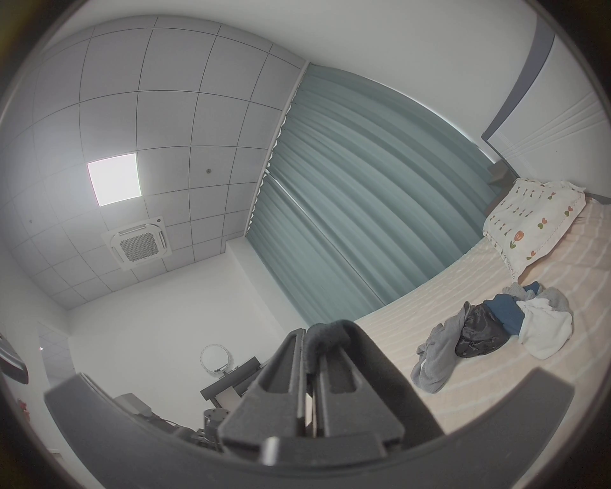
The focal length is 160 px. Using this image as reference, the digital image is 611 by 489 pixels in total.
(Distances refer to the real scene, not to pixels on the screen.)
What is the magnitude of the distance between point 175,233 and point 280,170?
195.0cm

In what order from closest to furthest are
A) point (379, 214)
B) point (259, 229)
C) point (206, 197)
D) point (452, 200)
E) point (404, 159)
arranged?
1. point (452, 200)
2. point (404, 159)
3. point (379, 214)
4. point (206, 197)
5. point (259, 229)

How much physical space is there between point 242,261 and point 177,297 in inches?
56.54

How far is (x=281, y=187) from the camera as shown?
93.28 inches

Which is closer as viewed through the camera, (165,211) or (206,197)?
(165,211)

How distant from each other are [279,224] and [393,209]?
1737 millimetres

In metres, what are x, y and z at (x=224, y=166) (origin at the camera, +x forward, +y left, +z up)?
(1.999, 1.108, 1.073)

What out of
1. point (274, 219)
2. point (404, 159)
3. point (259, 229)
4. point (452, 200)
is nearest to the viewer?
point (452, 200)

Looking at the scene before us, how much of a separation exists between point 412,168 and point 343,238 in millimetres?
1039

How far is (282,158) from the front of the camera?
2.195 m

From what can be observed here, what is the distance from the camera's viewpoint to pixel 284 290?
309.8 cm

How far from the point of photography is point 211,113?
134.0 cm

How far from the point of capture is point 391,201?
142.0cm

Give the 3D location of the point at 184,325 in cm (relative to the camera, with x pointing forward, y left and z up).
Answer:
(227.2, 209.0, -139.1)

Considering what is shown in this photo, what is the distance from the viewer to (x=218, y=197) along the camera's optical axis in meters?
2.328

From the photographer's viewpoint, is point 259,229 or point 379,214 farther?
point 259,229

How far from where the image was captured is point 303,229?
2306 mm

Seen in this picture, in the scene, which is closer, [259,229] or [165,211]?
[165,211]

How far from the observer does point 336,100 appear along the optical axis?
1413 mm

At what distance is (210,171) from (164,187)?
2.099 ft

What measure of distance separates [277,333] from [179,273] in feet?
7.411

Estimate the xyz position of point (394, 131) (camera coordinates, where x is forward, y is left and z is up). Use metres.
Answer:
(1.186, -0.803, 1.018)

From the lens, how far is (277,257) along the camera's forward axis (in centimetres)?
292.5
